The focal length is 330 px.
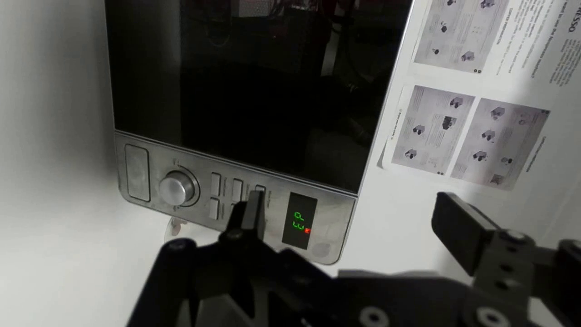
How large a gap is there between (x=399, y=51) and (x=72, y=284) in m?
0.386

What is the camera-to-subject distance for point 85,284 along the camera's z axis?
0.369m

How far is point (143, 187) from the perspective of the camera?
1.113ft

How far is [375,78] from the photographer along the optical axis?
0.751 ft

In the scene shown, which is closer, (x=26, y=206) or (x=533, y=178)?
(x=26, y=206)

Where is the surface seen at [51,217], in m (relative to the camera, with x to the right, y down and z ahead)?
(-0.222, 0.049, 0.306)

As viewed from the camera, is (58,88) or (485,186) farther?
(485,186)

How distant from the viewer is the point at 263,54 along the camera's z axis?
0.253 meters

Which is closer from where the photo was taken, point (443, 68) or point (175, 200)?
point (175, 200)

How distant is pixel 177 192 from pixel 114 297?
21.9cm

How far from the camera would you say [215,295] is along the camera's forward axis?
0.375 feet

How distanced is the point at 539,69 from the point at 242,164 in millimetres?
570

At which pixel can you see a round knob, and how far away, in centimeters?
(176,188), 30.7 centimeters

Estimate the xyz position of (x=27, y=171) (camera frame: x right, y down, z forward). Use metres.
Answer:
(-0.219, 0.006, 0.275)

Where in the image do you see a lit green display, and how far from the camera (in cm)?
[300, 220], 28.9 cm

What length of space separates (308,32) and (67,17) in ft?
0.666

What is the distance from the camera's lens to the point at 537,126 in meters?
0.606

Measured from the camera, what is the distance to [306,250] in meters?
0.299

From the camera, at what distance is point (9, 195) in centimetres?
26.5
